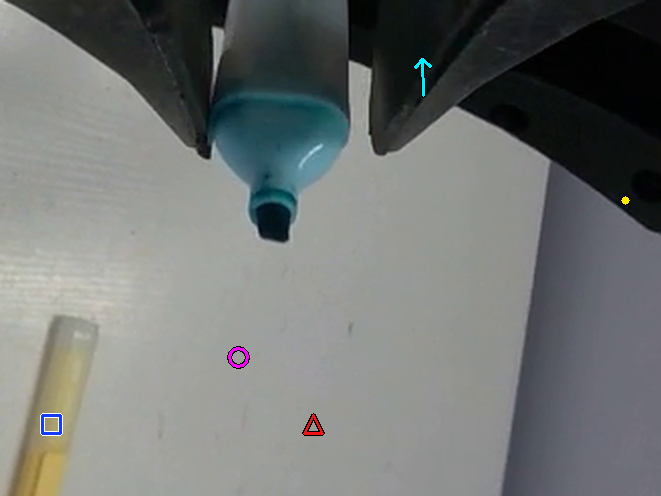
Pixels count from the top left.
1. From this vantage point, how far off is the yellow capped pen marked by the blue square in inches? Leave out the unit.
17.1
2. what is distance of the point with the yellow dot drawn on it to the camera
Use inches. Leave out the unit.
6.9
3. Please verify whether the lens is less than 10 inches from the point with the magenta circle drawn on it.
No
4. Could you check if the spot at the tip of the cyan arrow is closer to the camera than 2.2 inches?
No
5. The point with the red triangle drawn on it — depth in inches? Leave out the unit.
22.8
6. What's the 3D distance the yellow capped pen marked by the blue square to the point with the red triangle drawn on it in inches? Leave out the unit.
8.1
